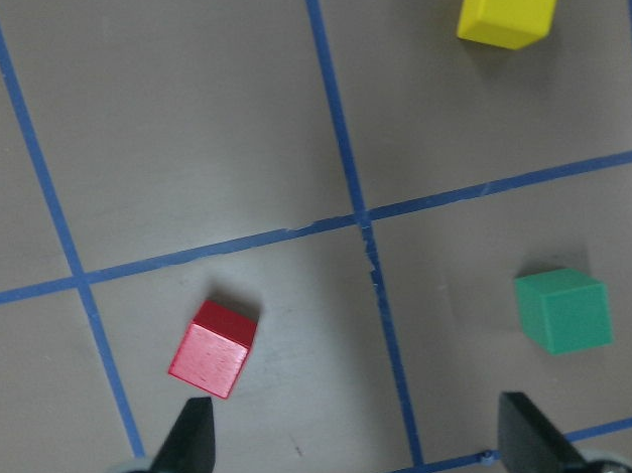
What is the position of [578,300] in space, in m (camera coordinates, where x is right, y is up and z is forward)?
(0.201, -0.049, 0.357)

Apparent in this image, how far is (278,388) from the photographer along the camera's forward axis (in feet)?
1.342

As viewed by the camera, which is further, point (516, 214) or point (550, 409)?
point (550, 409)

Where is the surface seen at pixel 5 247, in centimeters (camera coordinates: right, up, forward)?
(-25.3, -0.9, 38.0)

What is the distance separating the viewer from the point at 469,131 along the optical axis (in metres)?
0.379

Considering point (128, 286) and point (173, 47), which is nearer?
point (173, 47)

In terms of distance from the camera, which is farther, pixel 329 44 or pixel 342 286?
pixel 342 286

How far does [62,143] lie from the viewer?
369 millimetres

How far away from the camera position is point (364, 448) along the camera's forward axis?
42.1 centimetres

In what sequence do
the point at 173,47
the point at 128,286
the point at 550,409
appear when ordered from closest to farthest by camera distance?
the point at 173,47, the point at 128,286, the point at 550,409

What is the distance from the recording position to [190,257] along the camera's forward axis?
0.387 meters

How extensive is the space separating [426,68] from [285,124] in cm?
12.0

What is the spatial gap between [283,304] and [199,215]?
10.2 cm

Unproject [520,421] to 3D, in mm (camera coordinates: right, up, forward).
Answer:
(56, -51, 128)

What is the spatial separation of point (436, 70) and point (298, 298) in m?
0.216

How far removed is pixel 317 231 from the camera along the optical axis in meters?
0.388

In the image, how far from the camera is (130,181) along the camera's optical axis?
1.232 feet

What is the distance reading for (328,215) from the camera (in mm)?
386

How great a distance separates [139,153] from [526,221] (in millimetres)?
323

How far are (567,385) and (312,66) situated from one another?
1.167 feet

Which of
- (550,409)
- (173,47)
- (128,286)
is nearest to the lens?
(173,47)

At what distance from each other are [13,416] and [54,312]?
10.4 cm

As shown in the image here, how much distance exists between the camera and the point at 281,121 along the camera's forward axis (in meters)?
0.373
